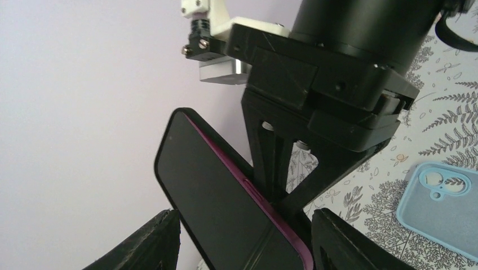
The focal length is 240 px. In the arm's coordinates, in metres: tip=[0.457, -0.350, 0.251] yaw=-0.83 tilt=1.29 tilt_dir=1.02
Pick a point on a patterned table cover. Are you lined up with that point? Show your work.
Patterned table cover: pixel (435, 137)
Going straight down, the gripper lands: below the image
Offset right in the image ≈ 0.078 m
Offset up in the image ≈ 0.145 m
Image right, in the arm's axes = (cos(yaw), sin(yaw)) = (cos(-0.83), sin(-0.83)) = (0.675, -0.738)
Image up, in the arm's axes = (-sin(yaw), cos(yaw)) = (0.738, 0.675)
Move = offset right × image right + offset up × image up = 0.078 × (0.675, -0.738) + 0.145 × (0.738, 0.675) = (0.160, 0.040) m
Target = tip + move = (0.457, -0.350) + (0.160, 0.040) = (0.617, -0.310) m
Distance to move = √(0.160² + 0.040²) = 0.165 m
Lined up (within 0.02 m)? 0.165 ≥ 0.02, so no
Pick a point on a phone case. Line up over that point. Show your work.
Phone case: pixel (437, 210)
Going straight down, the gripper lands: below the image
Offset right in the image ≈ 0.043 m
Offset up in the image ≈ 0.069 m
Image right, in the arm's axes = (cos(yaw), sin(yaw)) = (cos(-0.83), sin(-0.83)) = (0.675, -0.738)
Image up, in the arm's axes = (-sin(yaw), cos(yaw)) = (0.738, 0.675)
Move = offset right × image right + offset up × image up = 0.043 × (0.675, -0.738) + 0.069 × (0.738, 0.675) = (0.080, 0.015) m
Target = tip + move = (0.457, -0.350) + (0.080, 0.015) = (0.537, -0.335) m
Distance to move = √(0.080² + 0.015²) = 0.081 m
Lined up before the move (within 0.02 m)? 0.081 ≥ 0.02, so no
